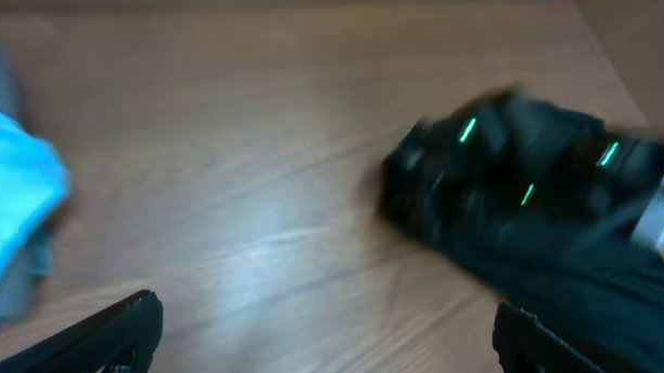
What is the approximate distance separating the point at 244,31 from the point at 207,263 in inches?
14.16

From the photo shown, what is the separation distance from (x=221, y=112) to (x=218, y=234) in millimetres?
174

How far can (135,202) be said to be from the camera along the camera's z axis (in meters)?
0.419

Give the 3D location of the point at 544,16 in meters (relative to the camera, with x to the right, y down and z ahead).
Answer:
(0.509, -0.407, 0.833)

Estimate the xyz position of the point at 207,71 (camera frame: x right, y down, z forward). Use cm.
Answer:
(-18.0, -16.7, 50.6)

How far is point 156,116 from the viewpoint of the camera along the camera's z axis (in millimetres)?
460

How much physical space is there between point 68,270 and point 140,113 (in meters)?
0.206

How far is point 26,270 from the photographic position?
31.7cm

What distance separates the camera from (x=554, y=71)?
30.41 inches

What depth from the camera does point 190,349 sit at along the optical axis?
38.8 centimetres

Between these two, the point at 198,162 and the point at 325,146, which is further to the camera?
the point at 325,146

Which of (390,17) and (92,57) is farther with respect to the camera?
(390,17)

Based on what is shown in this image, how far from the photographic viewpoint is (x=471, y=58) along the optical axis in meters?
0.697

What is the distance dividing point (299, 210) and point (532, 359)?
41.2 cm

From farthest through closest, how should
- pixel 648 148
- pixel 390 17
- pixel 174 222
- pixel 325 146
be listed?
pixel 390 17 → pixel 325 146 → pixel 174 222 → pixel 648 148

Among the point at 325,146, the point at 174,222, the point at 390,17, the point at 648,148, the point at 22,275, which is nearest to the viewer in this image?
the point at 648,148

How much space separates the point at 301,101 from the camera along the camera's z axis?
53.9cm

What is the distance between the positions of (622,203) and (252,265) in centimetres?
37.5

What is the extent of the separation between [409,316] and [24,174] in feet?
1.520

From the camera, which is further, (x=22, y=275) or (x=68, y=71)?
(x=68, y=71)

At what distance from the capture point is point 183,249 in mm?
419

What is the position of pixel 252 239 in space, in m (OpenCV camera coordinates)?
(-0.102, 0.068, 0.448)

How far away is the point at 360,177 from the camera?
20.80 inches
